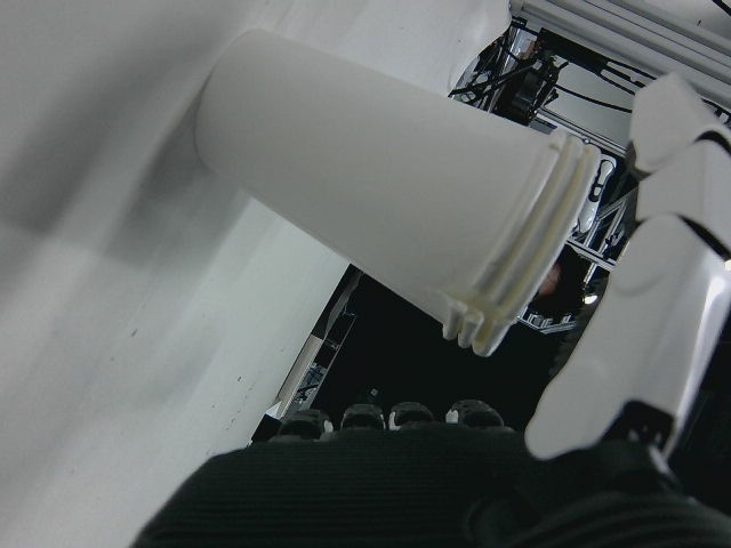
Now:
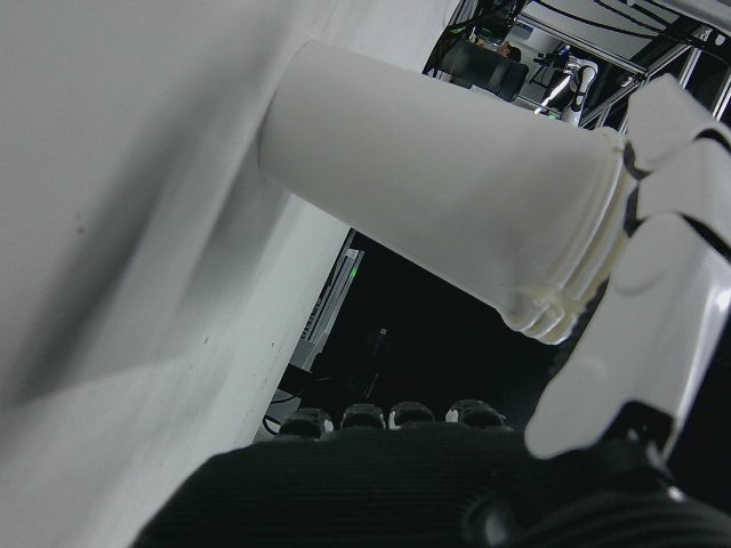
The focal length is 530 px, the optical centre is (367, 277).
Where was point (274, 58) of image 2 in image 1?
[206, 35]
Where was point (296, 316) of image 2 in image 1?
[272, 356]
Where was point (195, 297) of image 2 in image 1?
[113, 273]
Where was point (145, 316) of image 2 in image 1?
[37, 268]
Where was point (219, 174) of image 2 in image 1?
[138, 138]
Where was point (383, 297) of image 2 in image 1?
[376, 356]
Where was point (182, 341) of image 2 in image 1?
[97, 321]
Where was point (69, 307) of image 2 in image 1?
out of view
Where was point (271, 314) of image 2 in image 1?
[233, 338]
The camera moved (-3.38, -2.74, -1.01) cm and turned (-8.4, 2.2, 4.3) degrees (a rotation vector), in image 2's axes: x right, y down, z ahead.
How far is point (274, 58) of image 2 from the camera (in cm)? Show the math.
Match in image 1: (206, 35)
Lens distortion: small
Corrected for the turn = (206, 35) rotated by (8.4, -2.2, -4.3) degrees = (146, -55)
Shift in x = 146 - 274 = -128 px
Pixels from centre = 146 - 367 = -221 px
Depth = (focal length * move right - pixels from centre * move ahead) / shift = (530 * (-3.38) - (-221) * (-1.01)) / (-128) = (-1791.4 - 223.21) / (-128) = -2014.61 / (-128) = 15.7 cm
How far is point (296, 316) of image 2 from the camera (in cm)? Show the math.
Match in image 1: (272, 356)
Lens distortion: small
Corrected for the turn = (272, 356) rotated by (8.4, -2.2, -4.3) degrees = (255, 286)
Shift in x = 255 - 296 = -41 px
Pixels from centre = 255 - 367 = -112 px
Depth = (focal length * move right - pixels from centre * move ahead) / shift = (530 * (-3.38) - (-112) * (-1.01)) / (-41) = (-1791.4 - 113.12) / (-41) = -1904.52 / (-41) = 46.5 cm
